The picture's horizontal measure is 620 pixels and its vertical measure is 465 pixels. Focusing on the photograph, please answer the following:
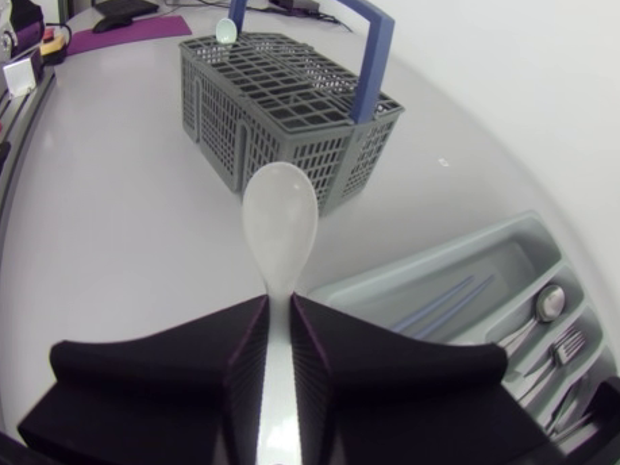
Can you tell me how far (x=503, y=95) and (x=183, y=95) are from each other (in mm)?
659

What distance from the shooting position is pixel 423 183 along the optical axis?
412 mm

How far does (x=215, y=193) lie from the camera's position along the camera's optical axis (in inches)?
12.26

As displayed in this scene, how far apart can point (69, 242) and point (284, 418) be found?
250 mm

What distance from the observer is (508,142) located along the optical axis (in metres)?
0.580

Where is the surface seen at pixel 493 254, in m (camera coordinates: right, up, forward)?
(0.242, -0.031, 0.352)

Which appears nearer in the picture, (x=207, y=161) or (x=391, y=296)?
(x=391, y=296)

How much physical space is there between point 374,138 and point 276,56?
0.139 m

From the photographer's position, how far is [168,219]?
277 mm

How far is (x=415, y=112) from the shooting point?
55.9cm

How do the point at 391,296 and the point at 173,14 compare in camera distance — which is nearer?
the point at 391,296

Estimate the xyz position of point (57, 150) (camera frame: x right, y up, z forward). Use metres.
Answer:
(-0.331, 0.106, 0.293)

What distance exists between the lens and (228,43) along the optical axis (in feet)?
0.949

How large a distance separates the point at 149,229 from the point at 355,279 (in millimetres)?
195

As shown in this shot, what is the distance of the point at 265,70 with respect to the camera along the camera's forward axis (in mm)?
265

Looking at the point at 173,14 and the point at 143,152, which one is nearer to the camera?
the point at 143,152

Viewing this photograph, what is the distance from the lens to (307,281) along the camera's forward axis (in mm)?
273

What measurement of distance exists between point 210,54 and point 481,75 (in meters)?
0.633

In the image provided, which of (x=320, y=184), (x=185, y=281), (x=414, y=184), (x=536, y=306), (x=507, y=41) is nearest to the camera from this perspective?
(x=185, y=281)

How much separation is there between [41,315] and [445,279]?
39.6 centimetres

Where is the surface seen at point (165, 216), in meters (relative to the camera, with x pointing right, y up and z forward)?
(-0.142, 0.015, 0.278)

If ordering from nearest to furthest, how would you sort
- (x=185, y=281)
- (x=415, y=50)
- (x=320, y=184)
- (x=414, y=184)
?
(x=185, y=281) → (x=320, y=184) → (x=414, y=184) → (x=415, y=50)

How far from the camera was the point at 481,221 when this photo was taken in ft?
1.298
